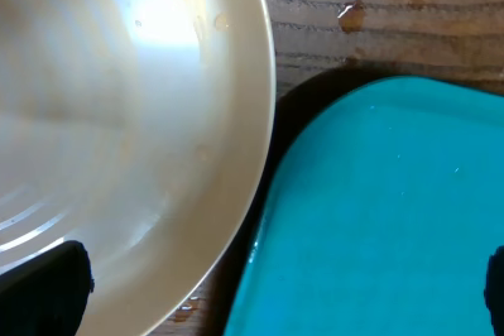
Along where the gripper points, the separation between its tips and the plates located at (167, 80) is 5.3 cm.
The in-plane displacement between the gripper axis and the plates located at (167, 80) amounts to 3.8 cm to the left and 2.5 cm up.
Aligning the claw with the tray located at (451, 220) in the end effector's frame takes 7.9 cm to the right and 5.8 cm down.
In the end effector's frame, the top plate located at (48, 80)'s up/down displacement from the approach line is 2.8 cm up.
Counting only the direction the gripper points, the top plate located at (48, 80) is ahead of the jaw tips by 4.5 cm.
